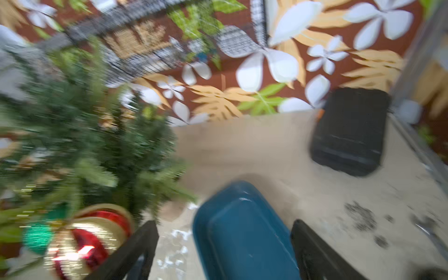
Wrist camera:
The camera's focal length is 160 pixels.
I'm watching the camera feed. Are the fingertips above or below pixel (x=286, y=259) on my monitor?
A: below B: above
B
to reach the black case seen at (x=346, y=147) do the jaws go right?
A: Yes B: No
A
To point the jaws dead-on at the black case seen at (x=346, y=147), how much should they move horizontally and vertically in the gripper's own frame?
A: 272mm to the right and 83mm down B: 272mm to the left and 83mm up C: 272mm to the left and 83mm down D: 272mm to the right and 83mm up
A
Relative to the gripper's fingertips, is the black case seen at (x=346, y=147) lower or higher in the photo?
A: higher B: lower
A
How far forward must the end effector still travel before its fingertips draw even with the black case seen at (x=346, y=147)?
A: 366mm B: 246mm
B
